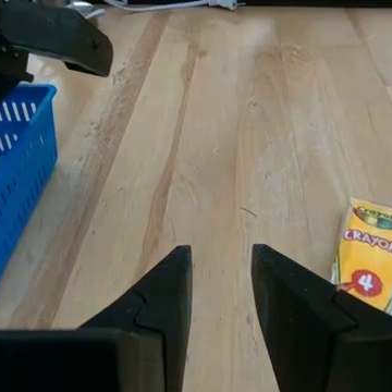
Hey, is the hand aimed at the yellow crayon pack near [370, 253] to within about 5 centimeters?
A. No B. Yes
A. No
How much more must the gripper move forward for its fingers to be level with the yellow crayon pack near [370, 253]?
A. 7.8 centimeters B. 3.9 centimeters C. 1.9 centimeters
A. 7.8 centimeters
